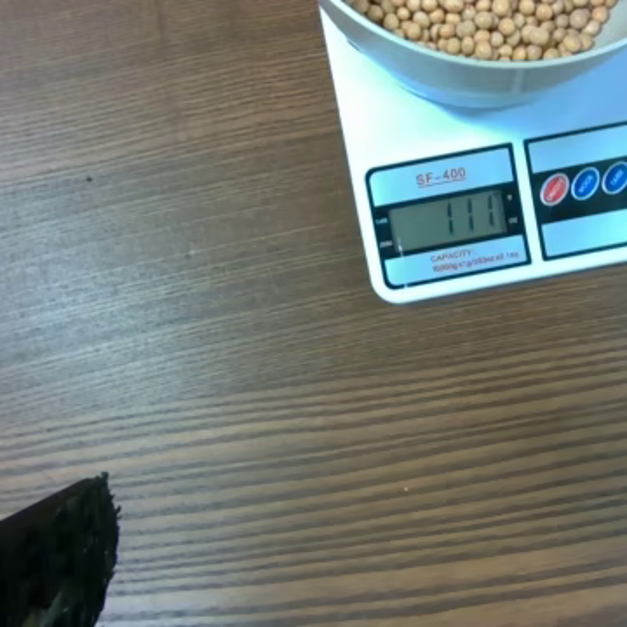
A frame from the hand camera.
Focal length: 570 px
Across and up/down, how far is the bowl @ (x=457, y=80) from where the TCP is pointing?
A: right by 1 in and up by 2 in
B: left by 1 in and down by 2 in
C: left by 1 in and up by 2 in
D: right by 1 in and down by 2 in

A: right by 1 in and up by 2 in

Would the white scale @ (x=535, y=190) remain out ahead of the end effector after it moves 4 in forward?
A: Yes
B: No

A: Yes

What forward distance along the tool axis separates the fingertips from the bowl?
A: 8 in
B: 5 in
C: 13 in

B: 5 in

